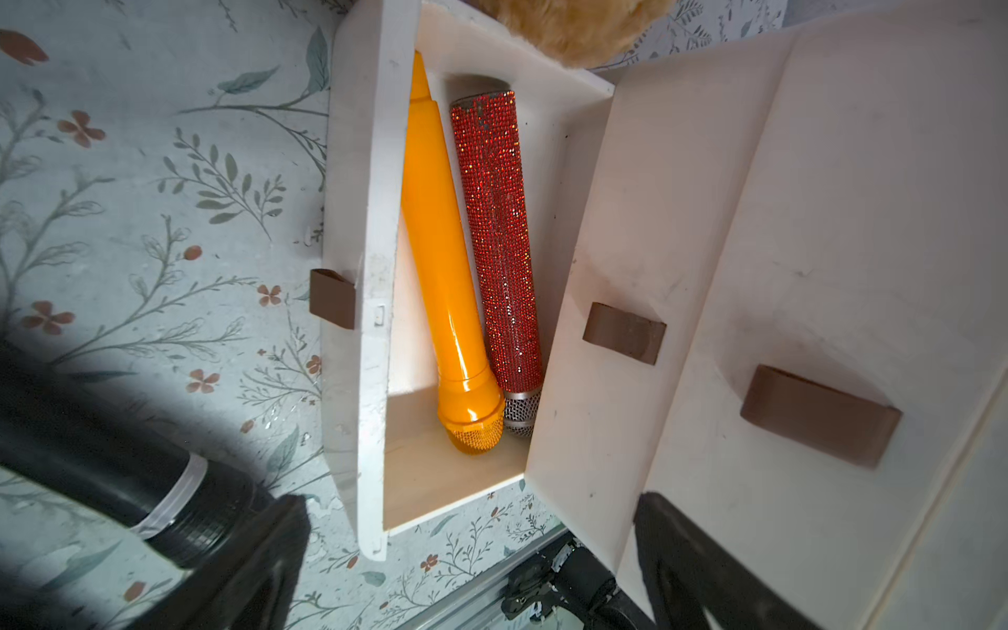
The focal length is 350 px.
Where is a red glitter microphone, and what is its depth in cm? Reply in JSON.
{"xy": [484, 121], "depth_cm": 19.5}
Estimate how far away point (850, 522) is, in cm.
11.3
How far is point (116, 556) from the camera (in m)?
0.19
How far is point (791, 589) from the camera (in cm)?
12.5
